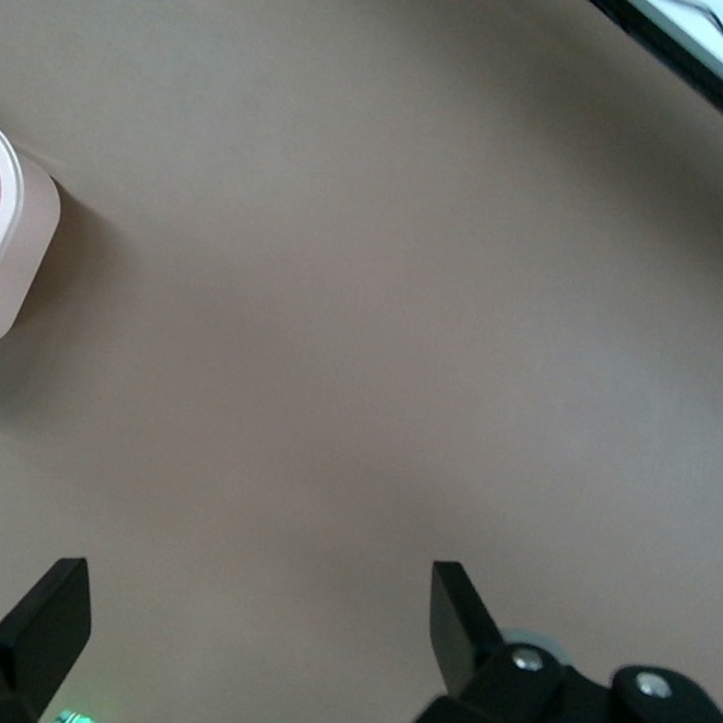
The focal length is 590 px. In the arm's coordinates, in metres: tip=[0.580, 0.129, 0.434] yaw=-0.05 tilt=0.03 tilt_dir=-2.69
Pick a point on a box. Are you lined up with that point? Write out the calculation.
Box: pixel (8, 211)
Spot straight below the gripper: (303, 366)
Gap right in the image ≈ -0.219 m
Gap up in the image ≈ 0.141 m
Image right, in the arm's axes = (cos(yaw), sin(yaw)) = (cos(-0.05), sin(-0.05)) = (0.999, -0.050)
Image up, in the arm's axes = (-sin(yaw), cos(yaw)) = (0.050, 0.999)
Move = gap right × image right + gap up × image up = -0.219 × (0.999, -0.050) + 0.141 × (0.050, 0.999) = (-0.212, 0.152) m
Target = tip + move = (0.580, 0.129) + (-0.212, 0.152) = (0.368, 0.281) m
Distance to move = √((-0.212)² + 0.152²) = 0.261 m
Lined up (within 0.02 m)? 0.261 ≥ 0.02, so no
